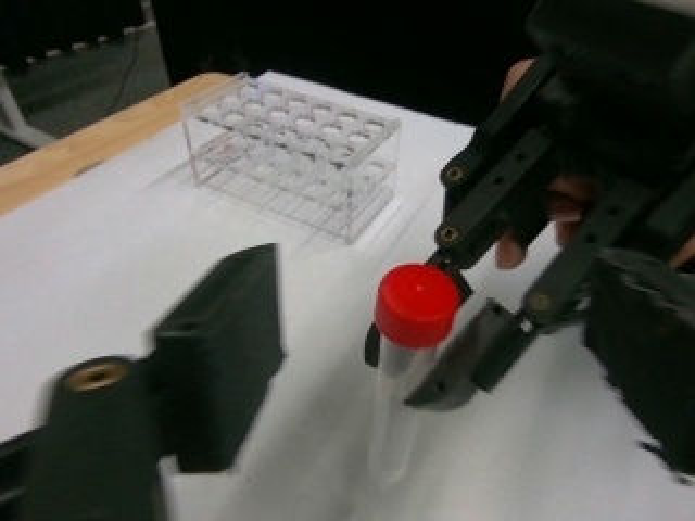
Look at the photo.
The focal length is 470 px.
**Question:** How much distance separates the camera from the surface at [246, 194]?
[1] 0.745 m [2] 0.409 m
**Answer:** 2

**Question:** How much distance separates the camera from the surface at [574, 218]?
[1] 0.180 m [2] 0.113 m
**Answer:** 1

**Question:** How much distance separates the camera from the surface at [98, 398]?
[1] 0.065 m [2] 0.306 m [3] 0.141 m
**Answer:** 1

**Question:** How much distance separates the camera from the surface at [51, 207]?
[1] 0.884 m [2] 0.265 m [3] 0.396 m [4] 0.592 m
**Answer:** 3

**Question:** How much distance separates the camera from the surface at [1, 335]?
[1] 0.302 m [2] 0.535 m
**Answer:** 1

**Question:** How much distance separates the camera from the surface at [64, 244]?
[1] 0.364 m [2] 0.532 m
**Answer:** 1

